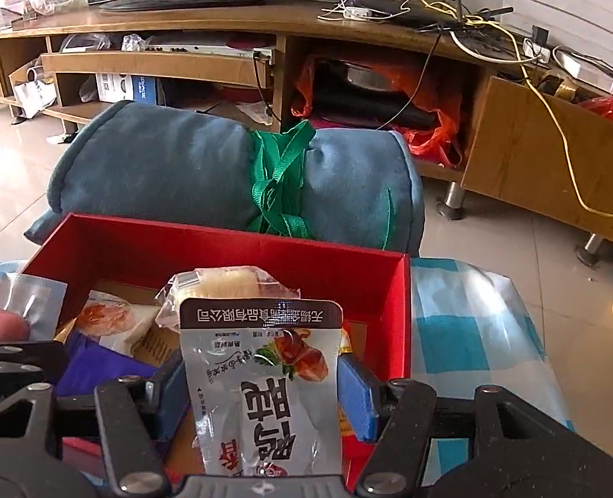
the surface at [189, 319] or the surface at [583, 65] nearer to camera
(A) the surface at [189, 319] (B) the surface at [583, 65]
A
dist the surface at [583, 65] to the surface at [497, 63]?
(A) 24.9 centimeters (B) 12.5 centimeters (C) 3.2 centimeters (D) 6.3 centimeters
A
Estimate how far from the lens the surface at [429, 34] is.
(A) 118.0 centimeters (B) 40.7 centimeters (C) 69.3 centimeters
C
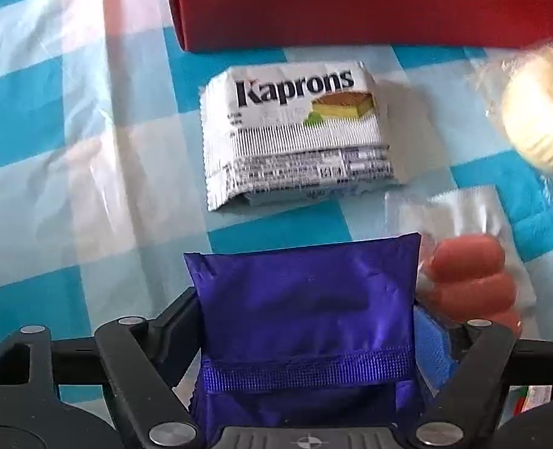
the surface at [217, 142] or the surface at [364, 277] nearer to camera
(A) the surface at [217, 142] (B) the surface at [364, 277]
B
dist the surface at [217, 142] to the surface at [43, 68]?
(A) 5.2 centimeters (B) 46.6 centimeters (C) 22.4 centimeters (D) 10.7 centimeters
D
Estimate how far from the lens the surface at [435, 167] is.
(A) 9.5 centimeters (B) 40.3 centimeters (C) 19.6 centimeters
C
